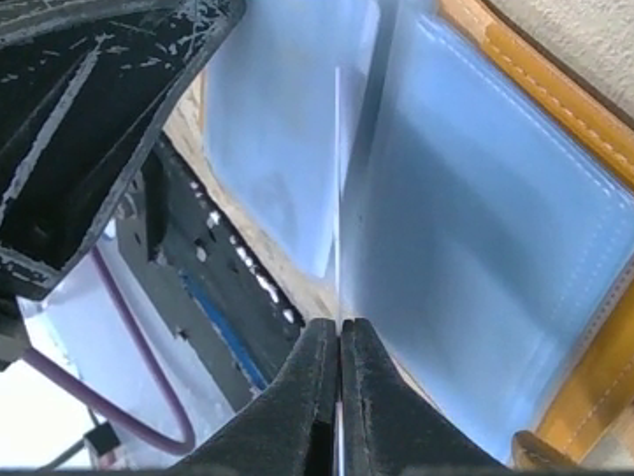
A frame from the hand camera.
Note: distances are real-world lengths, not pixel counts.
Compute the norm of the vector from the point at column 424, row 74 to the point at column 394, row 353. About 3.1 inches
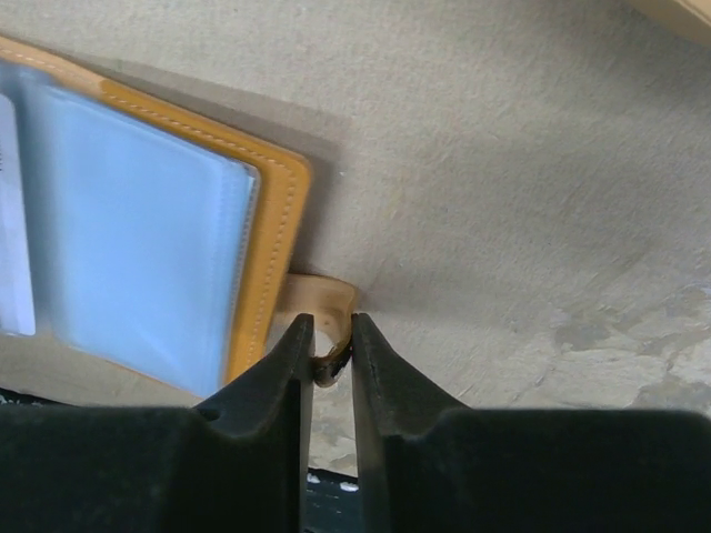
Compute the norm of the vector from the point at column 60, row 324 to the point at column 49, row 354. About 1.4 inches
